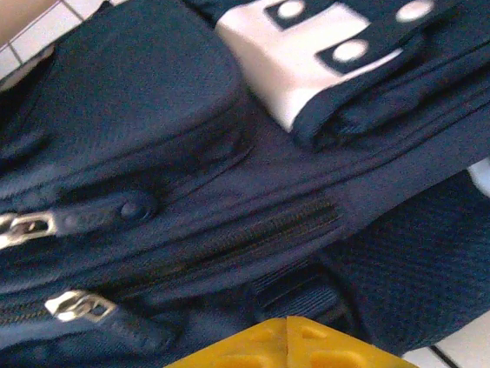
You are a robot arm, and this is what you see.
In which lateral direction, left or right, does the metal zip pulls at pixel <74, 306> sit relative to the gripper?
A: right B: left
B

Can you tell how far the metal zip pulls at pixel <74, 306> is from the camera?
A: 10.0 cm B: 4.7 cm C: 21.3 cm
A

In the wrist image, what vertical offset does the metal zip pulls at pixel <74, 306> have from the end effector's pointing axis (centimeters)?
Up by 0.2 cm

